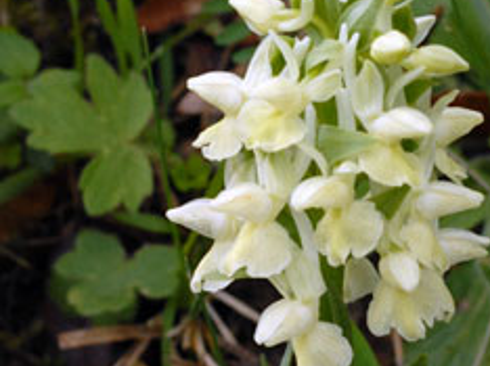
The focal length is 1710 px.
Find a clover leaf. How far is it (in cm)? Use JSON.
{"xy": [93, 130], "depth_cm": 37.1}
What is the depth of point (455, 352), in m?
0.357
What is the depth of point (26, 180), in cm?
38.1
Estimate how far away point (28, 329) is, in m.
0.384
